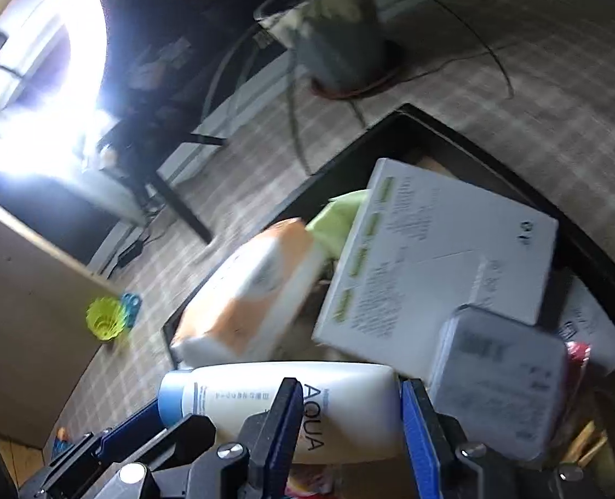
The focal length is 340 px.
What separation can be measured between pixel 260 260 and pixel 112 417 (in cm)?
38.5

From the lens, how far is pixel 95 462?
5.48 inches

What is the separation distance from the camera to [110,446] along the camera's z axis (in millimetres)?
149

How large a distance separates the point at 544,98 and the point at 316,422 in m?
0.361

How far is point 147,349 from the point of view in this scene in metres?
0.391

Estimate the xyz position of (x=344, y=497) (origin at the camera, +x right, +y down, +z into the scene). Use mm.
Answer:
(16, 127, 139)

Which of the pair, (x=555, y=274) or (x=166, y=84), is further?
(x=166, y=84)

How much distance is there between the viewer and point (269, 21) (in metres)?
0.306

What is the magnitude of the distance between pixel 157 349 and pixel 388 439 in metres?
0.351

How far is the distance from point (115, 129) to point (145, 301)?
0.235m

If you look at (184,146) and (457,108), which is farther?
(184,146)

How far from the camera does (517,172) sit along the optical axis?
0.814ft

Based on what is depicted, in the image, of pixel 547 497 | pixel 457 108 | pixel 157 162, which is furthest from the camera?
pixel 157 162

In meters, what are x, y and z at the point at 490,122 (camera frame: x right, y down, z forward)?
(0.173, -0.133, 0.281)

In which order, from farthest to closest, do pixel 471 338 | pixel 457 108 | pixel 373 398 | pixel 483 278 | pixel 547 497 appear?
pixel 457 108 > pixel 483 278 > pixel 471 338 > pixel 373 398 > pixel 547 497

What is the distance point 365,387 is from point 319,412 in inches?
0.78

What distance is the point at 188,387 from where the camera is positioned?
0.509ft

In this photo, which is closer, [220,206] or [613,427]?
[613,427]

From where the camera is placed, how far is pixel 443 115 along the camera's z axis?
31.3 centimetres

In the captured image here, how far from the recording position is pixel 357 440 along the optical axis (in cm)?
11.4

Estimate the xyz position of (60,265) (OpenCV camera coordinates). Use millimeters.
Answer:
(-343, 5, 375)

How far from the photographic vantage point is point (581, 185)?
0.213 metres

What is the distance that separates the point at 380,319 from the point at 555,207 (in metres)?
0.141
